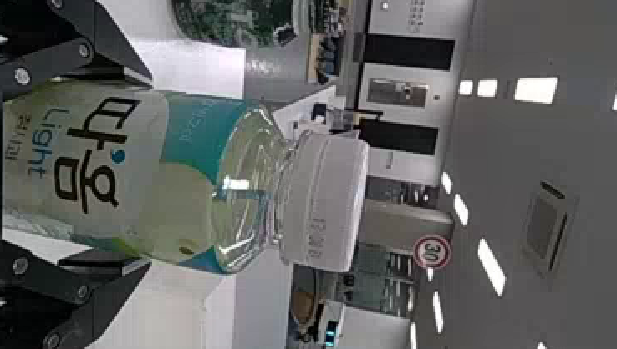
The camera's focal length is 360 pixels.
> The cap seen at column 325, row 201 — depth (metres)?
Approximately 0.10m.
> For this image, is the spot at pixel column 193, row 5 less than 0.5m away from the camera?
Yes.
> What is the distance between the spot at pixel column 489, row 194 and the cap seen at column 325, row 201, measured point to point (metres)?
Approximately 5.94m.
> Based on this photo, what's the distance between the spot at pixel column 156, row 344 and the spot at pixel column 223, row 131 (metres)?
Approximately 0.22m.
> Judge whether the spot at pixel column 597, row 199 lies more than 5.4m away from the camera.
No.
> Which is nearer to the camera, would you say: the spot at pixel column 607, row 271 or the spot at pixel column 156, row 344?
The spot at pixel column 156, row 344.
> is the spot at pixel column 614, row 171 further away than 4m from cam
No.
